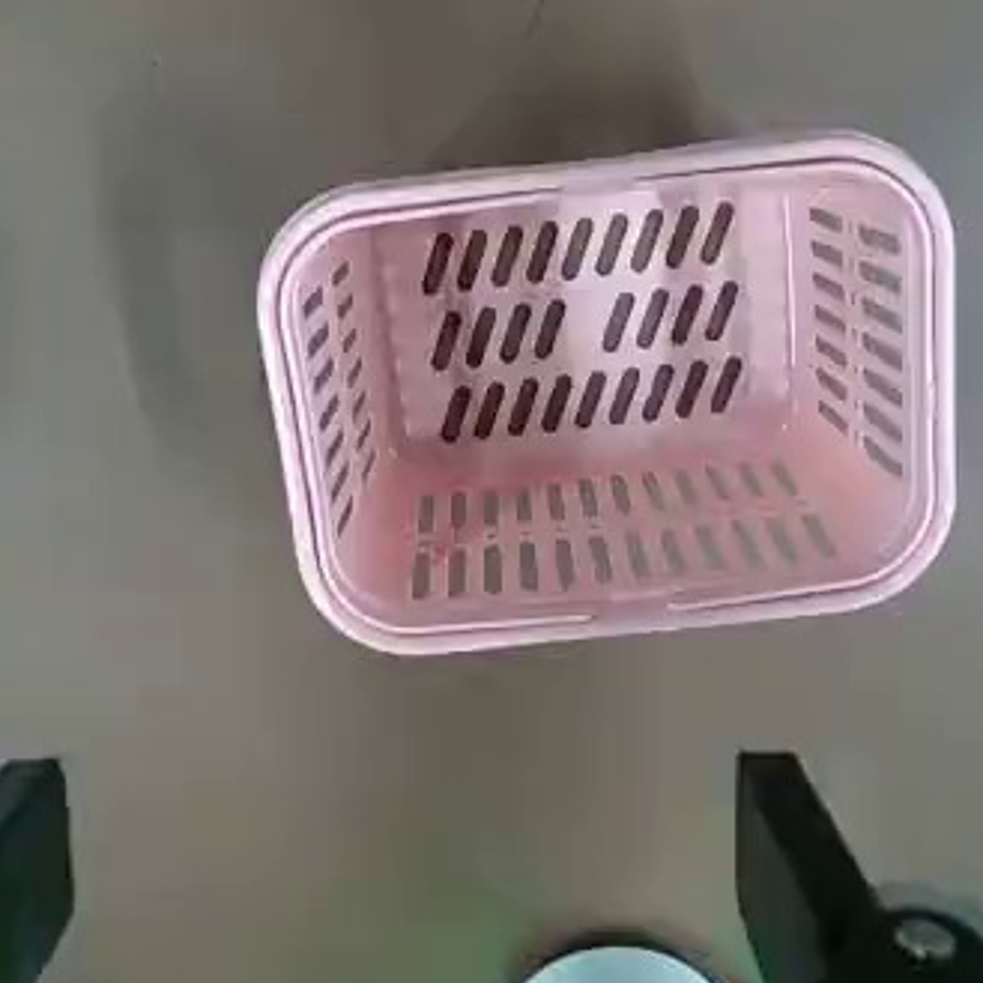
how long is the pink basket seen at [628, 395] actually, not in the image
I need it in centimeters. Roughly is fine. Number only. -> 27
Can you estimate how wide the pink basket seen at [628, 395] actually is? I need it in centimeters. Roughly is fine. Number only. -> 19
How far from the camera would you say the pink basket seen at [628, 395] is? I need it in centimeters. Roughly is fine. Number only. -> 62
